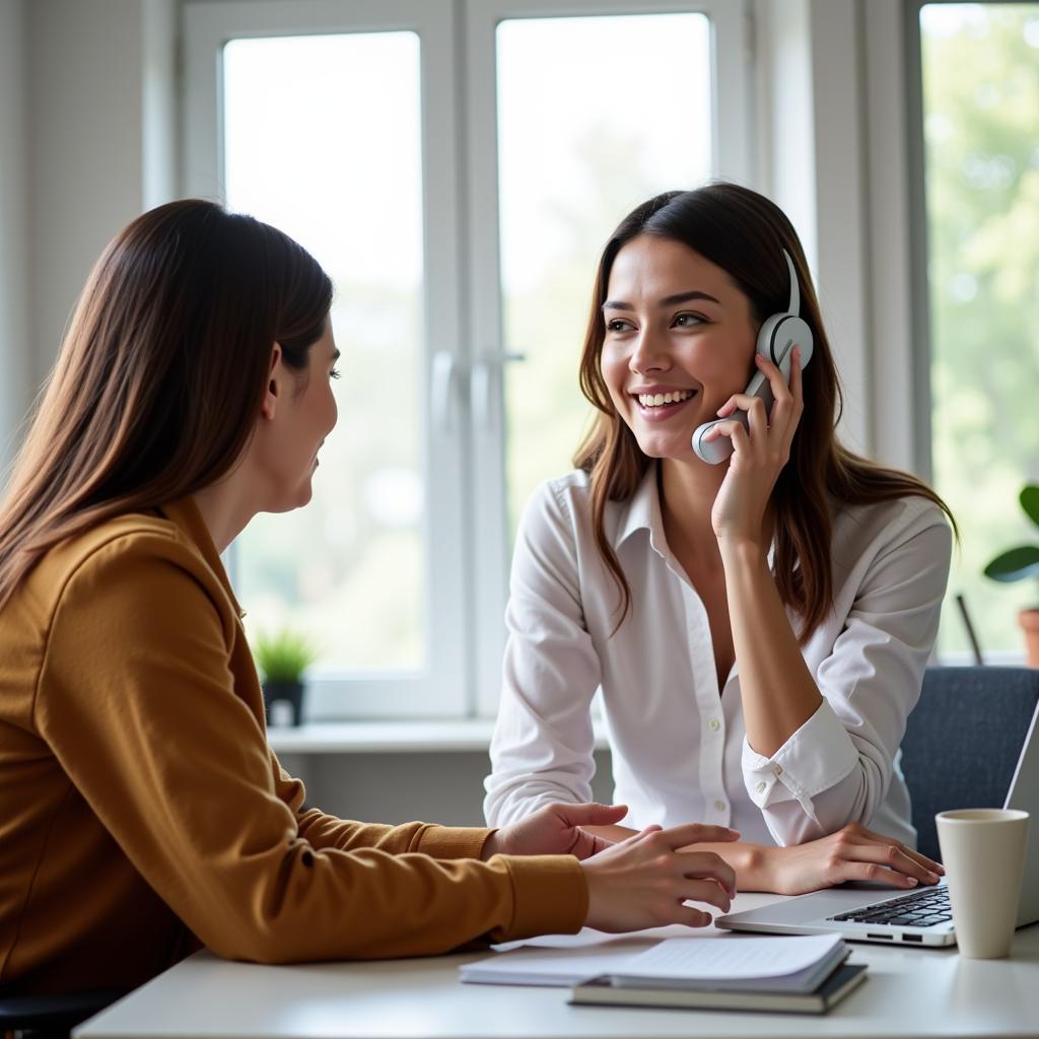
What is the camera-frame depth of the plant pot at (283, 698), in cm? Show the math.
Edge pixels: (293, 679), (293, 727)
True size across the view ≈ 10.1 cm
Size in pixels = 727 - 679 = 48 px
Focal length ≈ 1330 px
Depth = focal length · true size / size in pixels = 1330 · 10.1 / 48 = 279.9 cm
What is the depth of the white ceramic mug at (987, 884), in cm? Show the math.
Edge pixels: (981, 809), (981, 959)
True size across the view ≈ 11.8 cm
Size in pixels = 959 - 809 = 150 px
Depth = focal length · true size / size in pixels = 1330 · 11.8 / 150 = 104.6 cm
